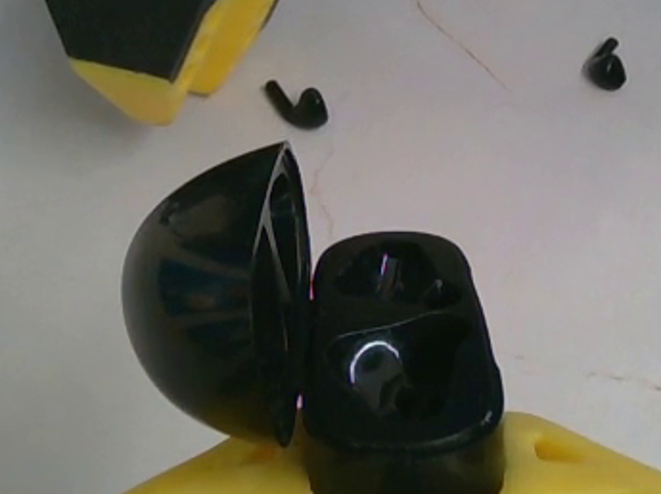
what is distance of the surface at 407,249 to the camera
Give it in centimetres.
10.3

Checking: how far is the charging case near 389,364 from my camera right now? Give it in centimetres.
8.7

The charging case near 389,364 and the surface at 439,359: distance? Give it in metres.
0.006

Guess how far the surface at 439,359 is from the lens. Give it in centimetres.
8.8

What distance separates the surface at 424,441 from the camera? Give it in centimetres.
7.1

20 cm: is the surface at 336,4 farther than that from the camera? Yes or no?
yes

